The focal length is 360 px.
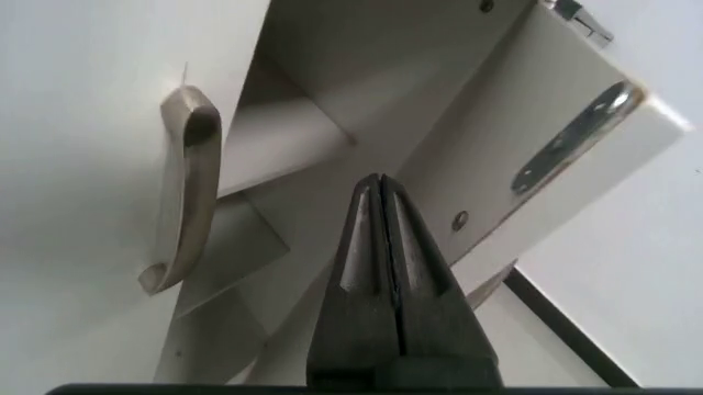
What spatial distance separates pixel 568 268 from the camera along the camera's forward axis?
3.369 feet

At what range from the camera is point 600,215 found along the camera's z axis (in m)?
0.958

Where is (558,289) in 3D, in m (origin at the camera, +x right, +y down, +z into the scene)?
(0.628, 0.263, 1.051)

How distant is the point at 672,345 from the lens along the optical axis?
3.007 ft

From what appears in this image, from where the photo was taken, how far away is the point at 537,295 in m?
1.080

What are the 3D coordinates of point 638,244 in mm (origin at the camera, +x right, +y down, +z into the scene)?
(772, 115, 930)

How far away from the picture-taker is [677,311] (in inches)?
35.83

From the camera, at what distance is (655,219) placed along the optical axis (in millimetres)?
883

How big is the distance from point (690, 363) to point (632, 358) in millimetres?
119

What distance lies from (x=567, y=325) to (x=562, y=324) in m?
0.012

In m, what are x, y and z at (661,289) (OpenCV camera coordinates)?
(0.830, 0.234, 0.925)

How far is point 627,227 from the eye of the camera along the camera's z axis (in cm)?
93.2

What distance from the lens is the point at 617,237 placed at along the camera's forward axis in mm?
959

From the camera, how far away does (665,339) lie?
36.71 inches

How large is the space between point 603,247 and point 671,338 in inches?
10.82
